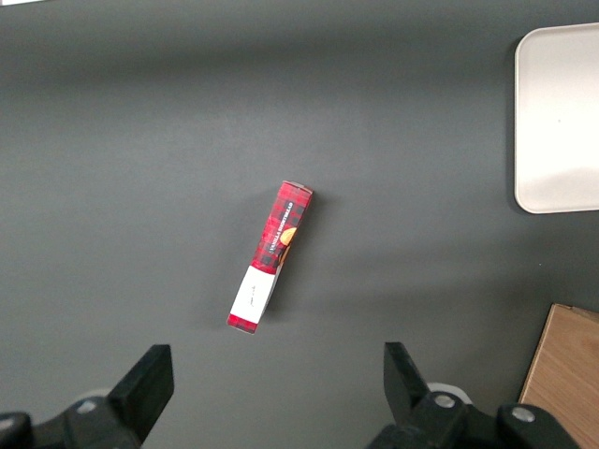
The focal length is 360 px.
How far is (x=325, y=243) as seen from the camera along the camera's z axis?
0.554 metres

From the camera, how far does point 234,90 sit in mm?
530

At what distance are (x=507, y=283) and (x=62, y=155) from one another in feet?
2.321

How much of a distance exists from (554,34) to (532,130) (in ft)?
0.432

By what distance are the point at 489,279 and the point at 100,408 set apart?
56.8 cm

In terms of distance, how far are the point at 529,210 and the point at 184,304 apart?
1.787 feet

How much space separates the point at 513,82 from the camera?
20.32 inches

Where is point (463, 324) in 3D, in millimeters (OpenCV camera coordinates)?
(251, 147, 562)

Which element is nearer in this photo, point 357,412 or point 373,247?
point 373,247

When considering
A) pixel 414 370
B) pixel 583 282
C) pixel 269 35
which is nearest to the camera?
pixel 414 370

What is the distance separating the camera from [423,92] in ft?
1.709

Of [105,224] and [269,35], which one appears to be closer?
[269,35]

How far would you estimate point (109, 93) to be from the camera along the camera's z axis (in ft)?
1.760

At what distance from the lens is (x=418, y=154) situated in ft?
1.746

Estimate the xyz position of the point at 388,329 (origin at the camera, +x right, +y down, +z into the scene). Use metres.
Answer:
(0.137, 0.159, 0.573)

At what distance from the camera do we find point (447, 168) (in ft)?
1.751

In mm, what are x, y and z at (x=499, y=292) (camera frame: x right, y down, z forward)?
(302, 97, 554)

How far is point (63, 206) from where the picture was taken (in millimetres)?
560

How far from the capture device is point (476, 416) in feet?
0.326

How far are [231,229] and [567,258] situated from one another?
51.4 cm

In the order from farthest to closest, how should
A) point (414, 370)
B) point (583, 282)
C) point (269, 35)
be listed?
1. point (583, 282)
2. point (269, 35)
3. point (414, 370)
